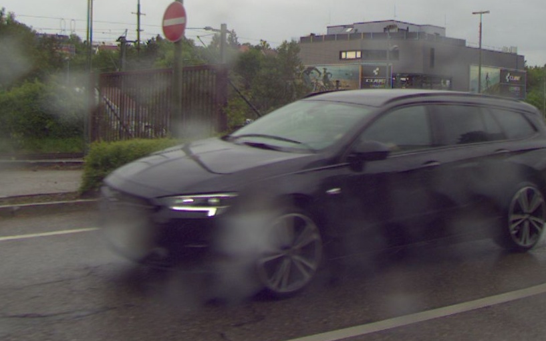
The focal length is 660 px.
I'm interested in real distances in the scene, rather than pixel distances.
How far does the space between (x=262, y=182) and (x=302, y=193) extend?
12.8 inches

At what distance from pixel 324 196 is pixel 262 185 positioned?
0.54 metres

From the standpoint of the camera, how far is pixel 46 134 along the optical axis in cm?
5071

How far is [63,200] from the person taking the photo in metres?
7.58

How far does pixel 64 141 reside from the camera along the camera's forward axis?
51.2 metres

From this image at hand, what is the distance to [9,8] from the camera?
56732 millimetres

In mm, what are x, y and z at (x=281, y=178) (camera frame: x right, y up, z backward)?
(57, -54, -5141)

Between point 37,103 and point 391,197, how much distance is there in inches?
1914

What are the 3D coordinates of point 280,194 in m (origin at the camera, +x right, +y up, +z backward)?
(0.05, -0.17, -5.17)

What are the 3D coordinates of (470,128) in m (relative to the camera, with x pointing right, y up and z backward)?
(1.92, 0.40, -6.43)

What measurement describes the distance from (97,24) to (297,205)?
597 cm

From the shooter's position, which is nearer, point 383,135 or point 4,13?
point 383,135

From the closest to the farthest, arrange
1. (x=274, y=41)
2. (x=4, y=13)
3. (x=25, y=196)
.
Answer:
(x=25, y=196) → (x=4, y=13) → (x=274, y=41)

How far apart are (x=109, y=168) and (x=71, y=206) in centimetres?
104

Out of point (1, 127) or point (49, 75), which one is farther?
point (49, 75)

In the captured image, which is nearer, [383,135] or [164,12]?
[383,135]

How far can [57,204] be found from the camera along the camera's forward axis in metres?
7.51

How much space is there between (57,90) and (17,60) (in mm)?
6051

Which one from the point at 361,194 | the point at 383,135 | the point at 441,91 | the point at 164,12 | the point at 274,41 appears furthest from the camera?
the point at 274,41

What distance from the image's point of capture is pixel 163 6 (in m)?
9.91

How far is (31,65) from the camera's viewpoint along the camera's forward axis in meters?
55.6

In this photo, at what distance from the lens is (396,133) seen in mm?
7251

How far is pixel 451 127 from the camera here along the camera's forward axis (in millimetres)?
6515
